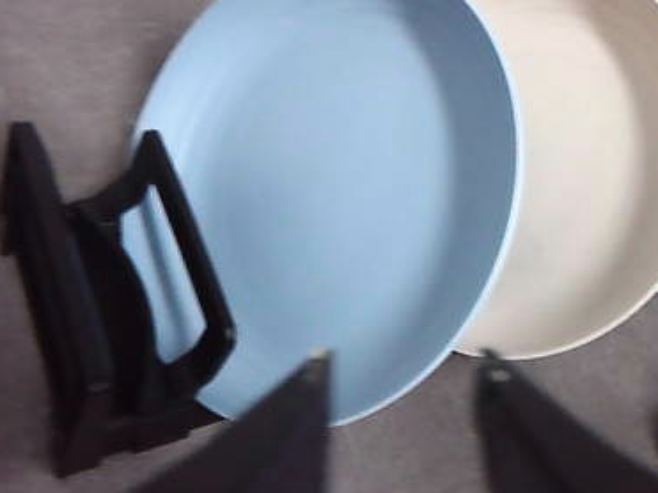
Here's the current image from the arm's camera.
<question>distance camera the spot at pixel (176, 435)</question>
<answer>14.1 inches</answer>
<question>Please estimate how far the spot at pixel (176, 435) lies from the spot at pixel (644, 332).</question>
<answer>11.8 inches</answer>
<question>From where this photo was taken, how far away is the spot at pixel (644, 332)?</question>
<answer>19.6 inches</answer>
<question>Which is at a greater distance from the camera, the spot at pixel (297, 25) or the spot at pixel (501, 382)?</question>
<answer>the spot at pixel (297, 25)</answer>
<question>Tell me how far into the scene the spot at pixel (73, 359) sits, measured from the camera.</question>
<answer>11.4 inches</answer>
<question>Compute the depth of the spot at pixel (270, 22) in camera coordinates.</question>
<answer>14.7 inches</answer>
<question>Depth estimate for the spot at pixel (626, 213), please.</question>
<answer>14.4 inches</answer>
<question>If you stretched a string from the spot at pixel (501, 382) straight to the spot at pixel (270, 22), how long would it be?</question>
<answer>11.2 inches</answer>
